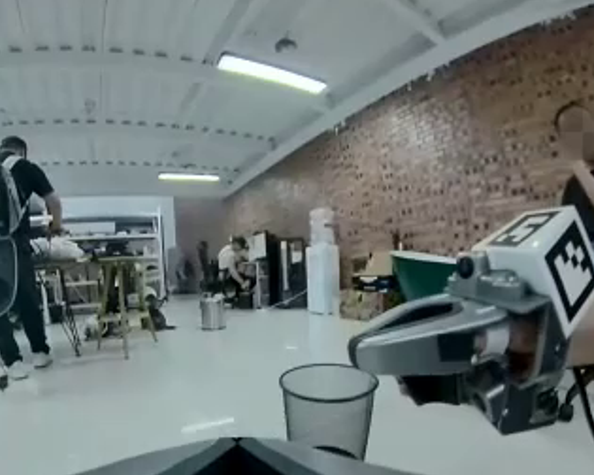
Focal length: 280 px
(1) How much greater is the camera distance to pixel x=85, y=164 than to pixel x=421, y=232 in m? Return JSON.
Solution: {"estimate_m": 1.76}
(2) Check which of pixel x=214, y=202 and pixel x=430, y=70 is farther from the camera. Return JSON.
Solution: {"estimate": "pixel x=214, y=202"}
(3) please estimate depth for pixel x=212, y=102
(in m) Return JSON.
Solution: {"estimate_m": 3.76}
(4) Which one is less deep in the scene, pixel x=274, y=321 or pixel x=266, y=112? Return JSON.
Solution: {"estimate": "pixel x=274, y=321"}
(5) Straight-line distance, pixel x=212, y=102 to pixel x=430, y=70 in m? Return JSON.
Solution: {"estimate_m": 2.65}
